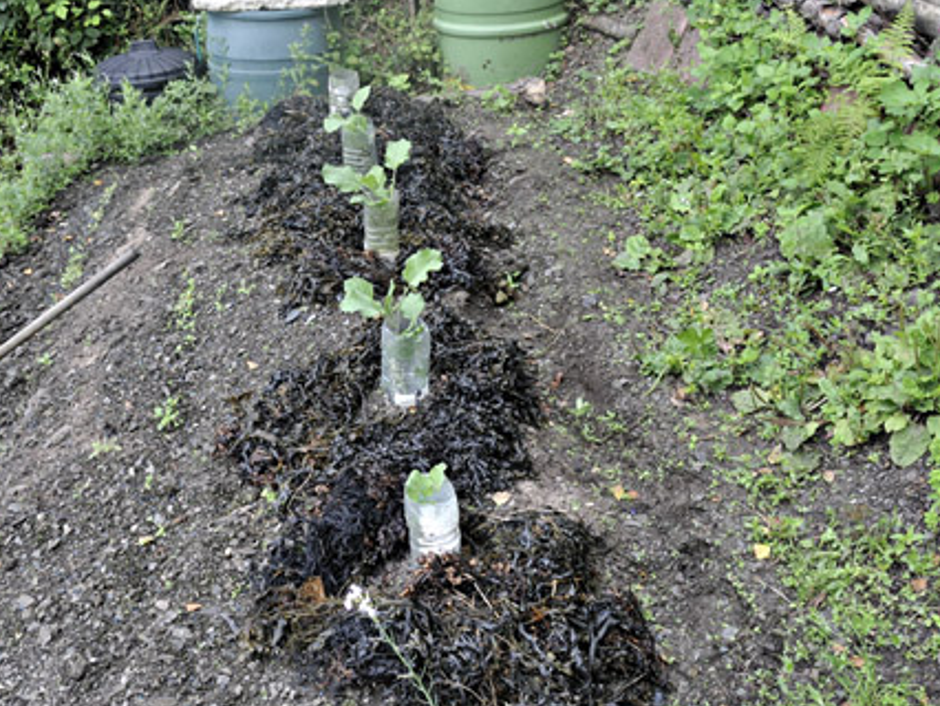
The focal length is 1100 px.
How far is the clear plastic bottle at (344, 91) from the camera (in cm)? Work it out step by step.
Edges: (343, 67), (343, 115)
True size ≈ 19.9 cm
Size in the image = 115 - 67 = 48 px
Depth = focal length × true size / size in the image = 1100 × 19.9 / 48 = 456.0 cm
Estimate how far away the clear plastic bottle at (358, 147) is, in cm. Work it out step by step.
Edges: (357, 114), (362, 173)
True size ≈ 23.6 cm
Size in the image = √((362 - 357)² + (173 - 114)²) = 59 px
Depth = focal length × true size / size in the image = 1100 × 23.6 / 59 = 440.0 cm
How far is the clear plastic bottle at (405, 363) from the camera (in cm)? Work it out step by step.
Edges: (406, 328), (405, 409)
True size ≈ 23.6 cm
Size in the image = √((406 - 405)² + (409 - 328)²) = 81 px
Depth = focal length × true size / size in the image = 1100 × 23.6 / 81 = 320.5 cm
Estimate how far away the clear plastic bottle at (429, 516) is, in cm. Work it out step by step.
Edges: (445, 480), (456, 554)
True size ≈ 18.2 cm
Size in the image = √((456 - 445)² + (554 - 480)²) = 75 px
Depth = focal length × true size / size in the image = 1100 × 18.2 / 75 = 266.9 cm
